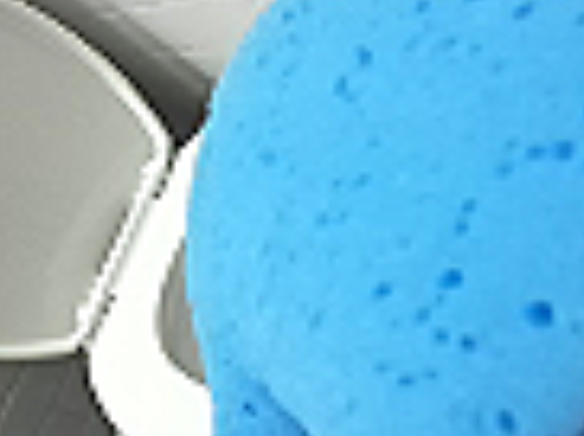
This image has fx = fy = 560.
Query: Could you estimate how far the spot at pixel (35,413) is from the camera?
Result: Close to 907 millimetres.
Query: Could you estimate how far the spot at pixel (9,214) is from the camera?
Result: Close to 603 millimetres.
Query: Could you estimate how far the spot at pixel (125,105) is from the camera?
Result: Close to 657 millimetres.
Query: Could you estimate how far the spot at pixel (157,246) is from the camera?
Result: Close to 642 millimetres.
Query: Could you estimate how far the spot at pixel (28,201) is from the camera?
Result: Close to 615 millimetres.
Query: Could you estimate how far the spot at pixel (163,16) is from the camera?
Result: Close to 632 millimetres.
